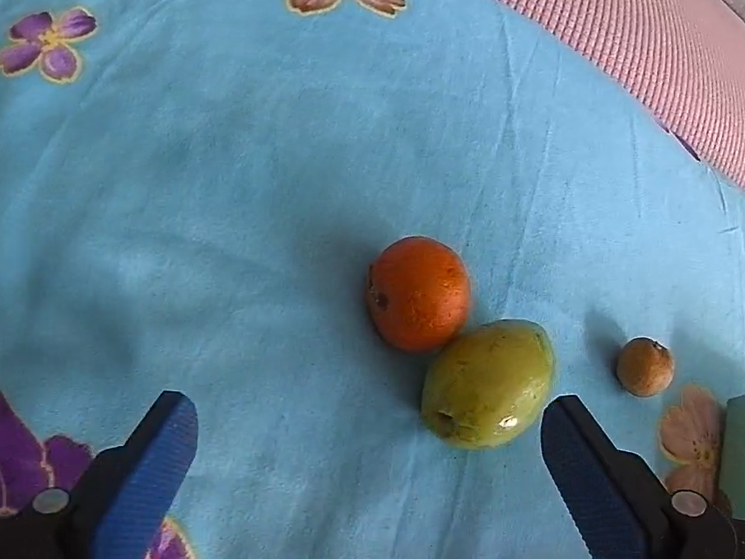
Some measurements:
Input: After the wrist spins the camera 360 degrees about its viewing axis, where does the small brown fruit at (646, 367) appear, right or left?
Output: right
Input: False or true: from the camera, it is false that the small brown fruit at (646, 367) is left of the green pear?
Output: true
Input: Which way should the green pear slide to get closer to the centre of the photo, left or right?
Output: left
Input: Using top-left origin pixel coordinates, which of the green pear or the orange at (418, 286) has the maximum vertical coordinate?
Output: the green pear
